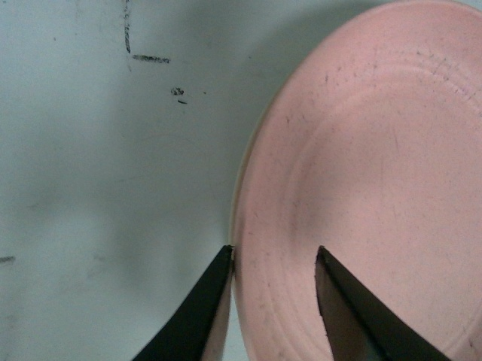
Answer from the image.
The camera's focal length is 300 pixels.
[request] How do I reposition the tool tip sideways and up or down so it's aimed at the pink plate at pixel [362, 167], in centimetres?
[reply] 5.3 centimetres right; 0.1 centimetres up
[request] Tell me how much farther the gripper must advance to line up with the pink plate. (Unit: centimetres)
[reply] ~5.9 centimetres
